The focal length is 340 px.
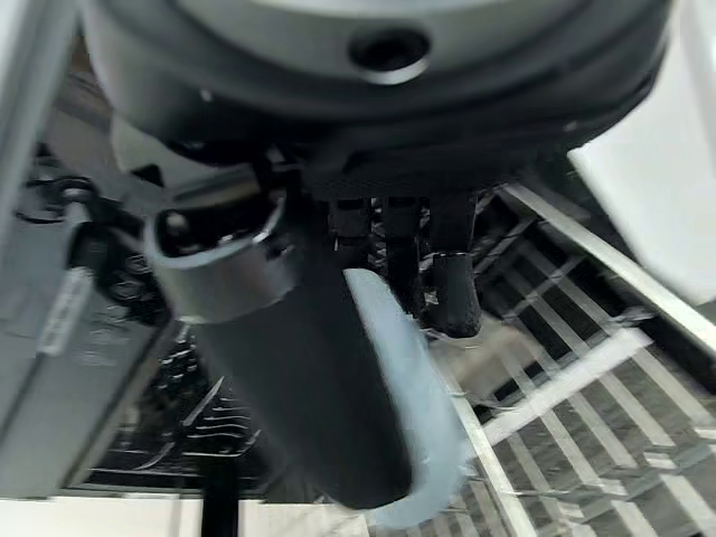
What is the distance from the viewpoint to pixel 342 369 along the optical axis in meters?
0.070

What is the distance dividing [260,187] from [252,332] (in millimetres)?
26

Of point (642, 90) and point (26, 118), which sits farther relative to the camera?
point (26, 118)

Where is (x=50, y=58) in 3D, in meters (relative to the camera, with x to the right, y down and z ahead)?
(-0.126, -0.091, 0.136)

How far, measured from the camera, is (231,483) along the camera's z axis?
1.416ft

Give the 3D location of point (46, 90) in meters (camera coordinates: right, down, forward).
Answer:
(-0.133, -0.082, 0.142)

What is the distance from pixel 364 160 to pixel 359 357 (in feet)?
0.131

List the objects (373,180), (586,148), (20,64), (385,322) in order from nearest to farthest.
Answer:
(373,180) < (385,322) < (20,64) < (586,148)

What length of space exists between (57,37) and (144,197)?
0.074 metres

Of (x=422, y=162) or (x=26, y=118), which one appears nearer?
(x=422, y=162)

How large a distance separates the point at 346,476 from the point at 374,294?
44 millimetres

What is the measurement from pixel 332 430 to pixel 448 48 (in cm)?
7.1

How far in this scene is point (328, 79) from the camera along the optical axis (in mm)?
45

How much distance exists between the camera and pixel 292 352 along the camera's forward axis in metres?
0.065

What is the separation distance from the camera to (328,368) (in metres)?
0.068

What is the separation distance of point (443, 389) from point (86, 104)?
0.193 m

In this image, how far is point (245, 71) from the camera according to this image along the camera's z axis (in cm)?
4.3

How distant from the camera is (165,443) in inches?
14.56

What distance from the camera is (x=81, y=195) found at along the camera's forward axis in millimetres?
174

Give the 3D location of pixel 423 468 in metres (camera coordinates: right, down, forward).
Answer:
(0.018, 0.050, 0.090)

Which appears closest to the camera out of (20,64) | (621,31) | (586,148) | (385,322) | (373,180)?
(621,31)

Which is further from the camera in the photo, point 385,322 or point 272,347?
point 385,322

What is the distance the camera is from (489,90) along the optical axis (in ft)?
0.151
